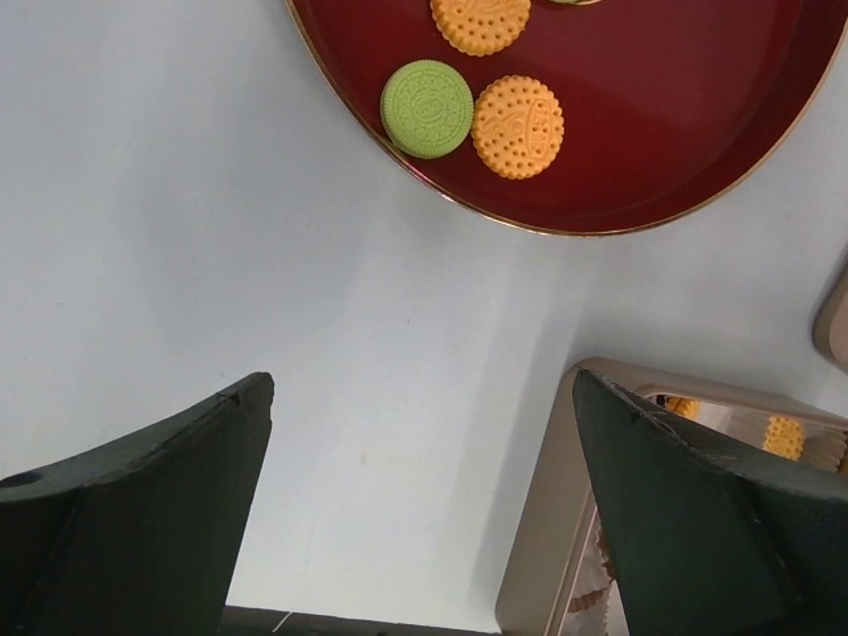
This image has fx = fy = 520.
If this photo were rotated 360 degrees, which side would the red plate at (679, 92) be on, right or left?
right
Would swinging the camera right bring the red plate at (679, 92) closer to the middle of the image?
yes
